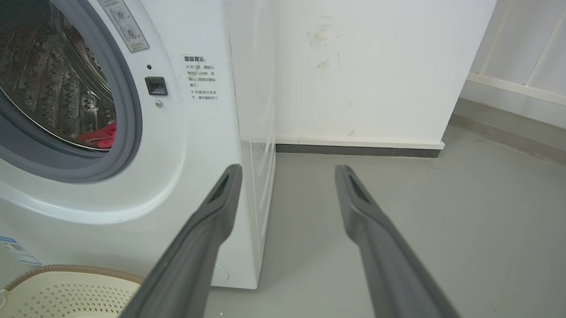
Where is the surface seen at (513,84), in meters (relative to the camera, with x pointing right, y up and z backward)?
(1.149, 0.373, -1.119)

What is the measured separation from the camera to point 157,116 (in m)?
0.30

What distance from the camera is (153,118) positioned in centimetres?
30.8

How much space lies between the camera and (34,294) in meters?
0.43

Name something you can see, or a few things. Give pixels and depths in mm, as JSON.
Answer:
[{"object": "white wall", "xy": [363, 60], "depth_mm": 774}]

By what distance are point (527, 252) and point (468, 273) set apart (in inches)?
8.16

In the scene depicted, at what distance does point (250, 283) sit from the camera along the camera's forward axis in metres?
0.51

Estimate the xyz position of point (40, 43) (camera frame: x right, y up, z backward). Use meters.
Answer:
(-0.578, 0.275, -0.533)

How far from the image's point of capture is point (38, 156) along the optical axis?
0.39 meters

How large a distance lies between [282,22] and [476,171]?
2.982 ft

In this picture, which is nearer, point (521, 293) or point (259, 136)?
point (259, 136)

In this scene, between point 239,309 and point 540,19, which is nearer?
point 239,309

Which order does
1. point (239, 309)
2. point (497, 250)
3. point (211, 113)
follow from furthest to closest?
point (497, 250)
point (239, 309)
point (211, 113)

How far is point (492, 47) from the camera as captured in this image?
1.11 metres

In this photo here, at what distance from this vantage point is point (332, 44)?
75.6 cm

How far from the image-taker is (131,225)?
409mm

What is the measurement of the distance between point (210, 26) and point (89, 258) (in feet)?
1.82

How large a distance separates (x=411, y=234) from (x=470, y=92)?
3.582 ft
